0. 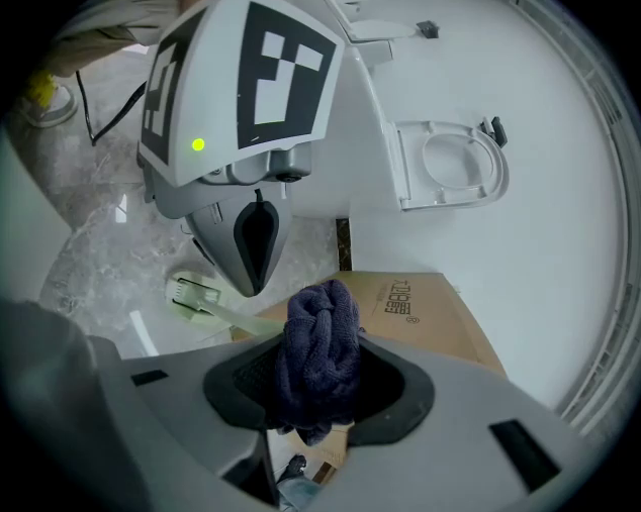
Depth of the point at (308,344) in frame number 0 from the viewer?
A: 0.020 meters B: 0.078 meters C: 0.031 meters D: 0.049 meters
B
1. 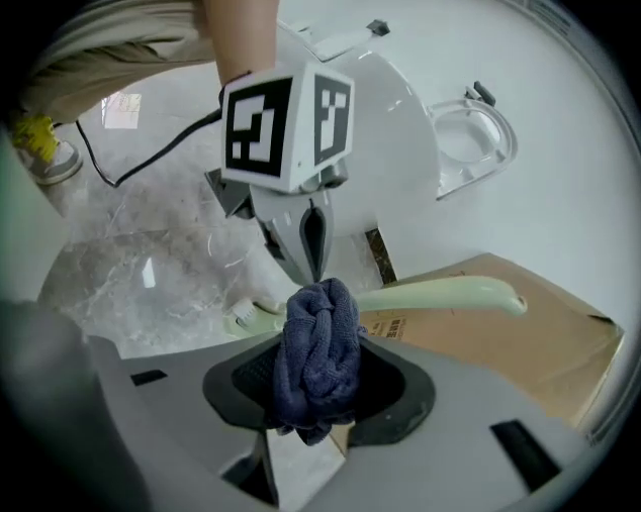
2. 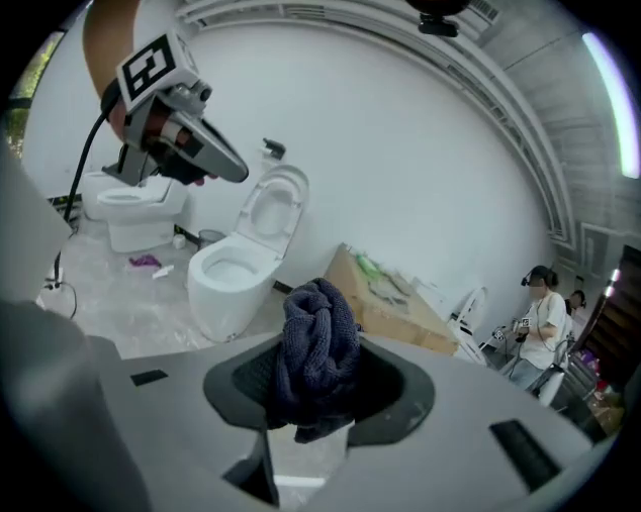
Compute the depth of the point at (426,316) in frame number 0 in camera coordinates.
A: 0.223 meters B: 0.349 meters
B
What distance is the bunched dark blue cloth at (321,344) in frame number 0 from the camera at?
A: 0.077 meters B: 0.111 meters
A
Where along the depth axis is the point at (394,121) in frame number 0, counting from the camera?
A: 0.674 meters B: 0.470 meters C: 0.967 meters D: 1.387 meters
B
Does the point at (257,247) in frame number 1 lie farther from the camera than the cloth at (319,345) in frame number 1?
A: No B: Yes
B
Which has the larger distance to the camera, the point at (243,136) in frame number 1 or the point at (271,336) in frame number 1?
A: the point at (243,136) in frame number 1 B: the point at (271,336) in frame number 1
B
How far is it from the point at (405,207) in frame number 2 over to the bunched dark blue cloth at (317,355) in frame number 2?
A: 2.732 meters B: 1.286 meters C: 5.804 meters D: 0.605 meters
B
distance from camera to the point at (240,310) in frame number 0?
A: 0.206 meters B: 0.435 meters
B
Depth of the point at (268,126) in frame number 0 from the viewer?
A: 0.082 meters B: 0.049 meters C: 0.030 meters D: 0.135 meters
B
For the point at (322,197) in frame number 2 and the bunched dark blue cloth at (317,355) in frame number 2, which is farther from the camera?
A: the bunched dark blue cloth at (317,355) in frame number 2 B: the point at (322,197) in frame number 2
B
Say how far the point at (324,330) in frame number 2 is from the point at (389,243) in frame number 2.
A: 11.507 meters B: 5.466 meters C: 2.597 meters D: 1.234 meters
D
